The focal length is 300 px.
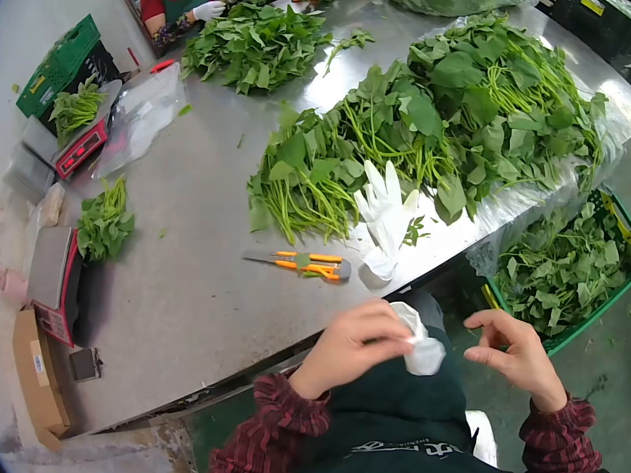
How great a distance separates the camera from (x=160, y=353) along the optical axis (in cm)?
55.6

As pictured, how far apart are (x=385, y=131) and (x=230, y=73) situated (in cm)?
58.7

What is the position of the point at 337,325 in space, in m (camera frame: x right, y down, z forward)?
(0.019, 0.087, 0.287)

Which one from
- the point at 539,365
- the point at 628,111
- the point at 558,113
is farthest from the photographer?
the point at 628,111

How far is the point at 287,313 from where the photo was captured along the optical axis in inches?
20.54

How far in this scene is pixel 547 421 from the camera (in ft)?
0.747

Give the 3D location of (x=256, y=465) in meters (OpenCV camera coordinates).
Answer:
(-0.093, 0.270, 0.283)

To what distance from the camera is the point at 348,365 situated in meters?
0.285

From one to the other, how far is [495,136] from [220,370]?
0.662 m

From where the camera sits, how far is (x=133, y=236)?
700 mm

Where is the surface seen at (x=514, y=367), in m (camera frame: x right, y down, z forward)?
(0.202, 0.145, 0.248)

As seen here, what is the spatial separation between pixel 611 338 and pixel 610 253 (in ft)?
2.644

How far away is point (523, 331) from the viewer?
249 mm

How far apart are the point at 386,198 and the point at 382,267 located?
127 millimetres

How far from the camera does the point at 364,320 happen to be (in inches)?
11.13

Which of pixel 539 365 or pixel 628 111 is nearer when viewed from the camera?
pixel 539 365

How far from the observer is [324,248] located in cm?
54.3

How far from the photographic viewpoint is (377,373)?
504 mm

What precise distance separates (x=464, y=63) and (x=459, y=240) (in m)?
0.340

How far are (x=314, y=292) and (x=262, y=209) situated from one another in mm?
197

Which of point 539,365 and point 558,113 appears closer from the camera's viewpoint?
point 539,365

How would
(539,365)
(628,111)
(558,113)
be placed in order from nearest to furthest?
(539,365) < (558,113) < (628,111)
